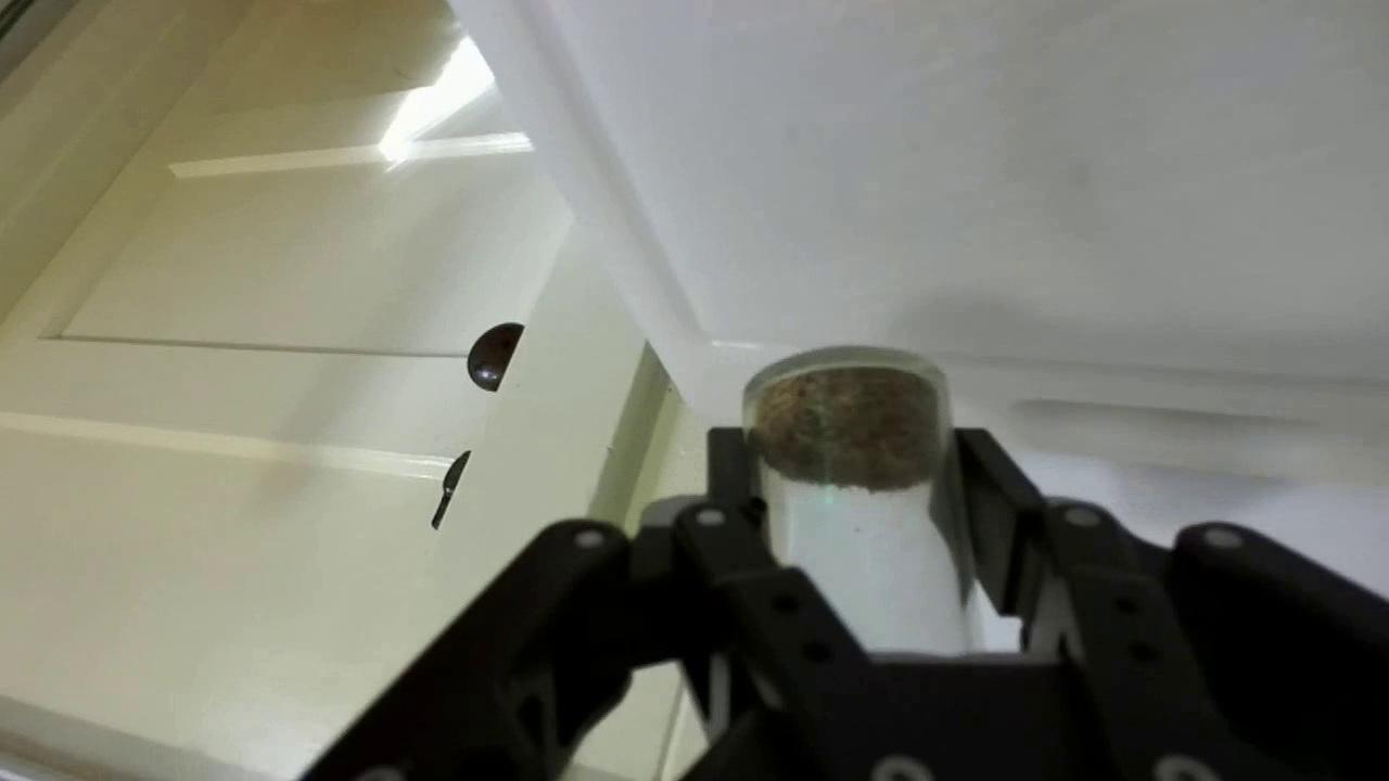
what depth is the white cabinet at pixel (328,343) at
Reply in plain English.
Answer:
About 779 millimetres from the camera.
